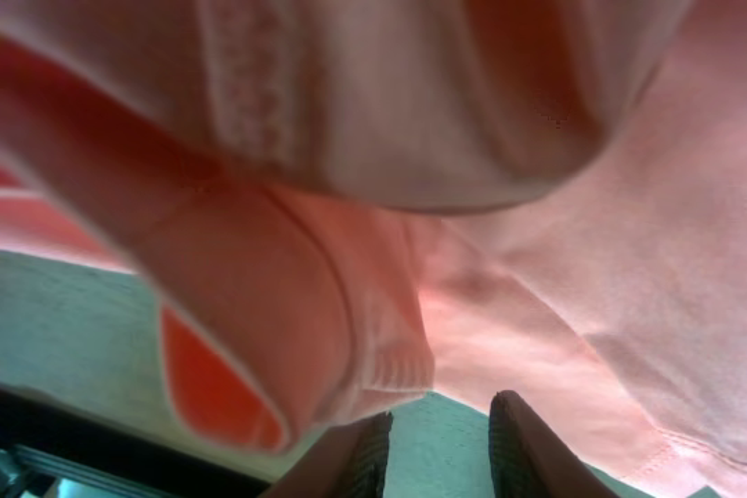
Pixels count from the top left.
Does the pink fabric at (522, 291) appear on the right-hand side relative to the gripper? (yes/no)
Yes.
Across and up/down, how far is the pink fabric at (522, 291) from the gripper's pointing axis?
Right 1.9 centimeters / up 2.2 centimeters.
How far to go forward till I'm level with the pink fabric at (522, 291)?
1.3 centimeters.
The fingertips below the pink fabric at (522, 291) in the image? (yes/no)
Yes.
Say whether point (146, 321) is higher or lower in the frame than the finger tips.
Higher.
